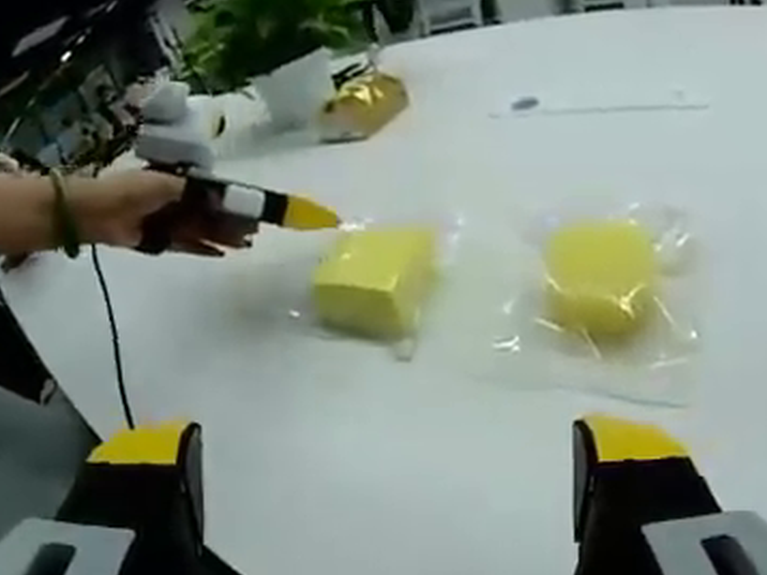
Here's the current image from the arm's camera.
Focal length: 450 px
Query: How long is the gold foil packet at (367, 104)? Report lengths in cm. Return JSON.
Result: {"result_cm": 15.8}
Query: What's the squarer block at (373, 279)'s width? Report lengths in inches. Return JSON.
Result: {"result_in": 3.6}
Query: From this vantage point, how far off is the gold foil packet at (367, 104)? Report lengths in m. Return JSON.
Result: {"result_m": 0.669}
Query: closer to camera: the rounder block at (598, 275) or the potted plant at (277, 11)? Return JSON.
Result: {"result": "rounder block"}
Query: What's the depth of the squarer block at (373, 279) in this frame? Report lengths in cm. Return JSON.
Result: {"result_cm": 31.5}
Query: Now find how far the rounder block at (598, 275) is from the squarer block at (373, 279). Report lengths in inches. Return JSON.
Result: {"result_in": 5.9}
